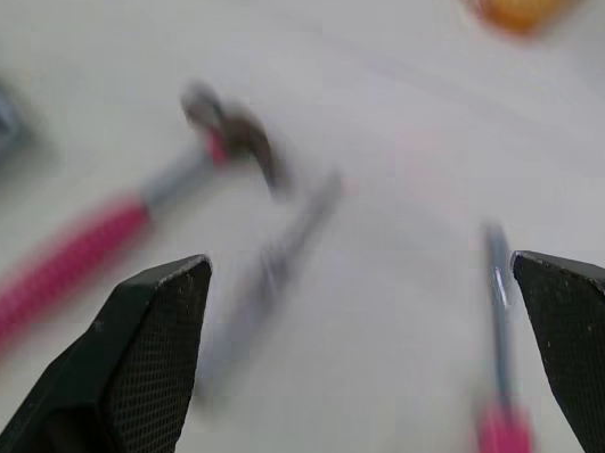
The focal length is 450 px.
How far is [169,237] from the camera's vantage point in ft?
0.675

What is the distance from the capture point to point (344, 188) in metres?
0.227

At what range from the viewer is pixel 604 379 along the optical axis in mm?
68

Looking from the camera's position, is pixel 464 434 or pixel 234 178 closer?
pixel 464 434

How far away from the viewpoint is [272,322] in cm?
18.4

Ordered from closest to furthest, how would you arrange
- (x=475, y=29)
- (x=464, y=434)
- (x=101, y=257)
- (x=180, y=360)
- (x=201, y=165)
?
1. (x=180, y=360)
2. (x=464, y=434)
3. (x=101, y=257)
4. (x=201, y=165)
5. (x=475, y=29)

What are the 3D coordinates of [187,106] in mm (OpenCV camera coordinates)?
(-63, -66, 250)

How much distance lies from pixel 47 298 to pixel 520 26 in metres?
0.351

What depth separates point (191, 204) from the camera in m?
0.217

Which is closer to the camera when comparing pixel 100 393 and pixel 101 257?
pixel 100 393

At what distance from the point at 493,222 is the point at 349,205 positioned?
0.240ft

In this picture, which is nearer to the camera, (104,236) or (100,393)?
(100,393)

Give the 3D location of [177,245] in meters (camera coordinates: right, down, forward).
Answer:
(-0.056, 0.008, 0.203)

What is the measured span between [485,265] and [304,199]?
0.300 feet

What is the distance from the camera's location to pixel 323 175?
0.230 m

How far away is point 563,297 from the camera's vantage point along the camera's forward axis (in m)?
0.079

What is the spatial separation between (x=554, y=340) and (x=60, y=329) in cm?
17.4

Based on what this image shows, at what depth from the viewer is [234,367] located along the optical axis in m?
0.173

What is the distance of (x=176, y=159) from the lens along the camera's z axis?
0.231 meters

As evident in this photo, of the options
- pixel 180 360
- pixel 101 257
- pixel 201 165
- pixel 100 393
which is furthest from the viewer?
pixel 201 165

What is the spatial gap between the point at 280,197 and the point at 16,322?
0.400ft

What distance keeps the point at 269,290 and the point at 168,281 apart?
11.5 cm

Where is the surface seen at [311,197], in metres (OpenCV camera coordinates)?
(0.005, -0.015, 0.223)
